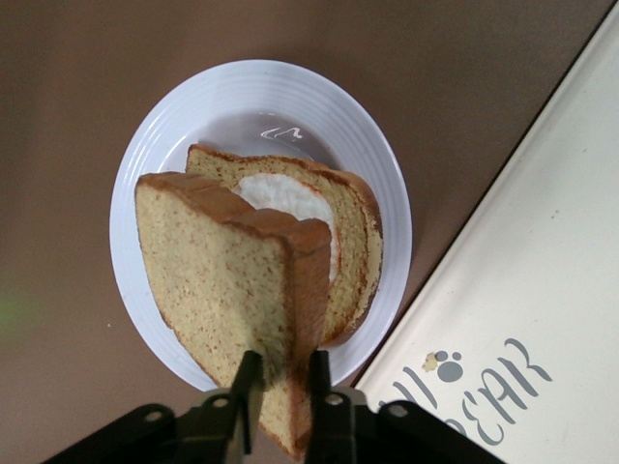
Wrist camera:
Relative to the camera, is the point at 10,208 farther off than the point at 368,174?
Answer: Yes.
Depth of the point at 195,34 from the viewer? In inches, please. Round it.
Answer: 11 inches or so.
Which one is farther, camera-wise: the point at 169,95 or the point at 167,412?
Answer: That's the point at 169,95.
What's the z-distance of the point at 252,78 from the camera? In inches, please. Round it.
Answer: The depth is 9 inches.
